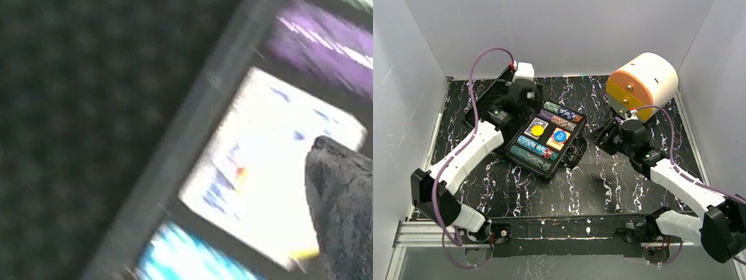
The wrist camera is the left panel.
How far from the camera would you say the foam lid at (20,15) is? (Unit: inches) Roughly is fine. 13
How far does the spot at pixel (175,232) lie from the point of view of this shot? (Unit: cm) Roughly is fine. 34
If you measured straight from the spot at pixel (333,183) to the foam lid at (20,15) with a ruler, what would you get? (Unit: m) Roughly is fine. 0.24
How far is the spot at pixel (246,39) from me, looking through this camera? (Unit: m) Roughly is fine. 0.36
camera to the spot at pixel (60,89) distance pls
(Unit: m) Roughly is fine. 0.34
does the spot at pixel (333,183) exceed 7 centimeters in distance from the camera Yes
